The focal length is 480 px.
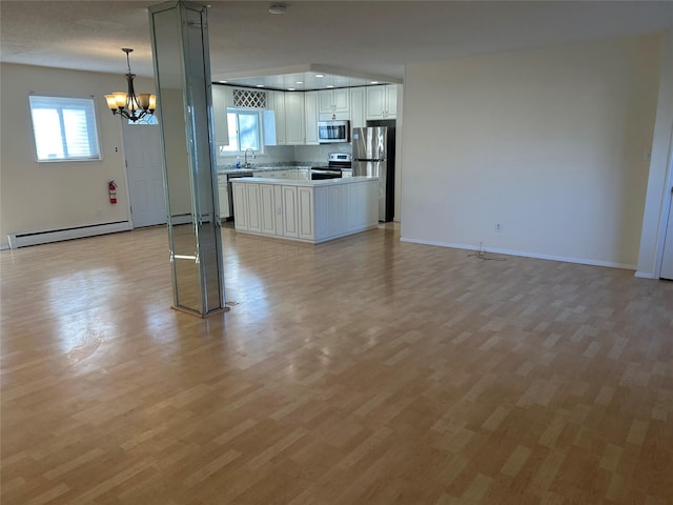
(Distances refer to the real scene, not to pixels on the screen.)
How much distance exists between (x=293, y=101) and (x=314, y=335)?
23.8 ft

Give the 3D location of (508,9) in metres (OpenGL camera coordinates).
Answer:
(1.33, 1.88, -3.75)

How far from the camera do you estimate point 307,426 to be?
2.50 metres

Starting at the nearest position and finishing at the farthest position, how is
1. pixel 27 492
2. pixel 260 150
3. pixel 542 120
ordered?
pixel 27 492 < pixel 542 120 < pixel 260 150

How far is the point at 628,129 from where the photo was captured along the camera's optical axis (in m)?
5.13

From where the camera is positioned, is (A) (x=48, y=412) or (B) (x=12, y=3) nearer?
(A) (x=48, y=412)

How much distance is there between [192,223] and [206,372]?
1380 millimetres

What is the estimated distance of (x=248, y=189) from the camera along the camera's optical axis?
742 centimetres

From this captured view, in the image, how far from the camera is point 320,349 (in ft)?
11.2

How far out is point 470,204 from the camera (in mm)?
6379

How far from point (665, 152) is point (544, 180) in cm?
125

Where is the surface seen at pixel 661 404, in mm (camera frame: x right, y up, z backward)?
(1795, -838, -2670)

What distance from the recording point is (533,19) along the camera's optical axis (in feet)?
13.4

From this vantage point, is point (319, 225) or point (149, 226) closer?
point (319, 225)

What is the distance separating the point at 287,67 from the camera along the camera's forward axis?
257 inches

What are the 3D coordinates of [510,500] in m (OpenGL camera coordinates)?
(0.71, -1.01, -1.97)

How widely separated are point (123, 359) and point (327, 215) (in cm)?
407

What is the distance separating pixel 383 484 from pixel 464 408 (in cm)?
78

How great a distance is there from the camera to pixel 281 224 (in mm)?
7105

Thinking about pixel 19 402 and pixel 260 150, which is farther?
pixel 260 150

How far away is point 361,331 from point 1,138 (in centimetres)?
581

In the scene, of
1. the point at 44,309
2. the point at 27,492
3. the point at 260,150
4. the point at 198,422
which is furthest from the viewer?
the point at 260,150

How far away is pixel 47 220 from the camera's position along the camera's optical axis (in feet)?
23.1
